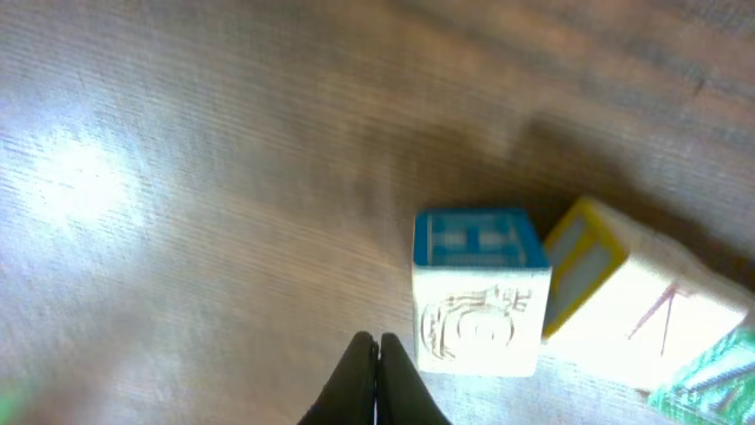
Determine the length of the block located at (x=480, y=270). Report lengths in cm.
roughly 4.2 centimetres
